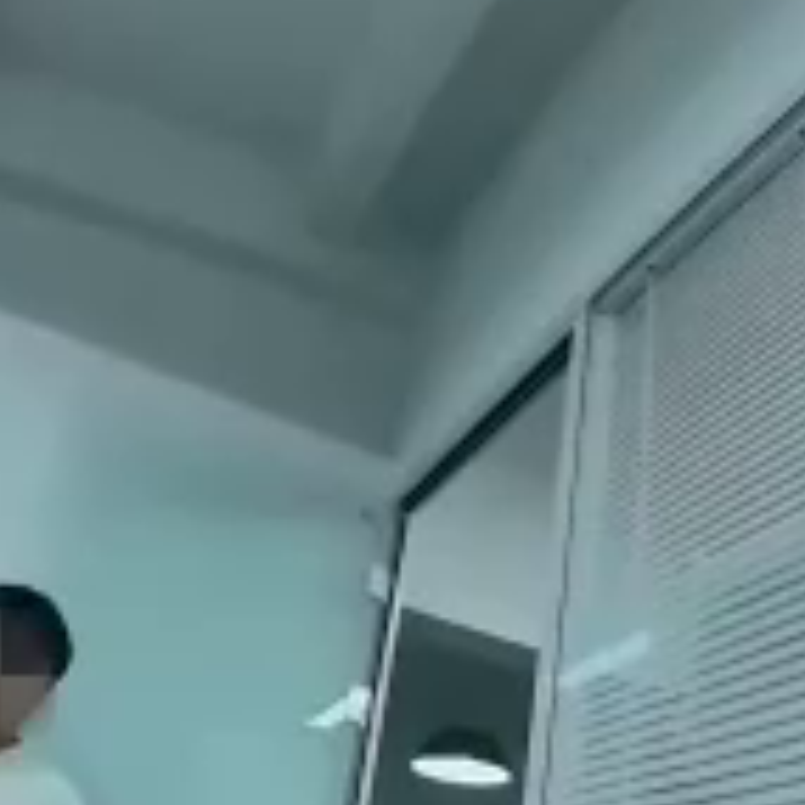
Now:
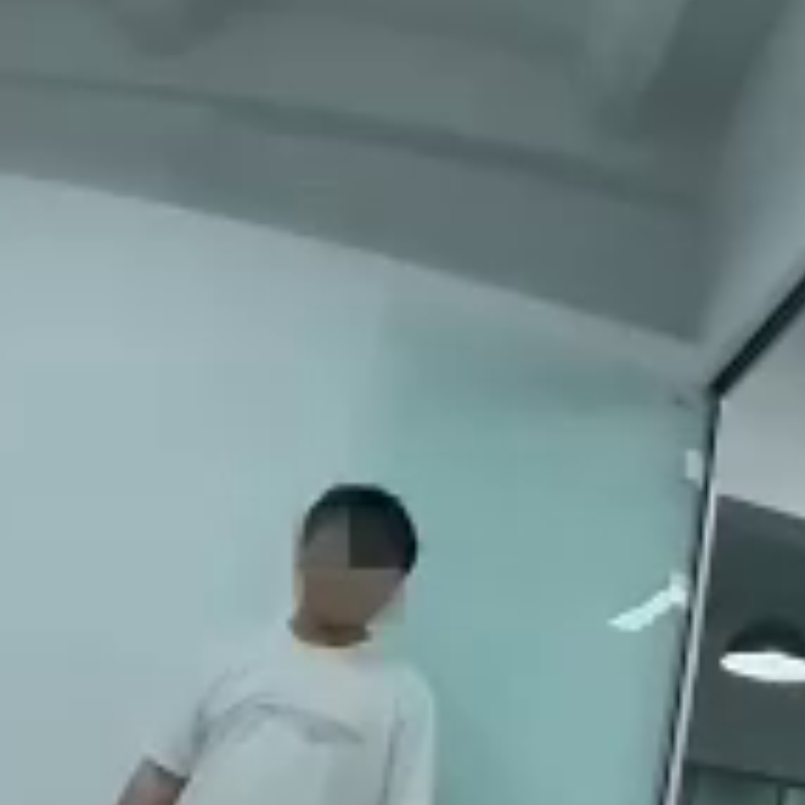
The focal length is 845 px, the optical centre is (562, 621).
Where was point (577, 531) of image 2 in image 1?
[243, 643]
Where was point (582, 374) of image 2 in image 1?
[273, 481]
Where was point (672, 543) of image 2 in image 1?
[349, 654]
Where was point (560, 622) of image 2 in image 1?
[222, 732]
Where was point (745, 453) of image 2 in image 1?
[432, 567]
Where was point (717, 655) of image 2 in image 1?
[404, 761]
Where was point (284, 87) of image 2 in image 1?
[7, 151]
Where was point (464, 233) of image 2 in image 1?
[169, 325]
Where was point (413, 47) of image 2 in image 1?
[145, 129]
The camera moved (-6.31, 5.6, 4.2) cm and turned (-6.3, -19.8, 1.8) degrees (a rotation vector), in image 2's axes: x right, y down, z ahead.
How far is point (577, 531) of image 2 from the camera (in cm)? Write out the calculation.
In image 1: (243, 643)
Lens distortion: too large to triangulate
Depth by eye ≈ 211.2 cm
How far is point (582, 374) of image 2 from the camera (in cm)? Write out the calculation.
In image 1: (273, 481)
Lens distortion: too large to triangulate
Depth by eye ≈ 222.8 cm
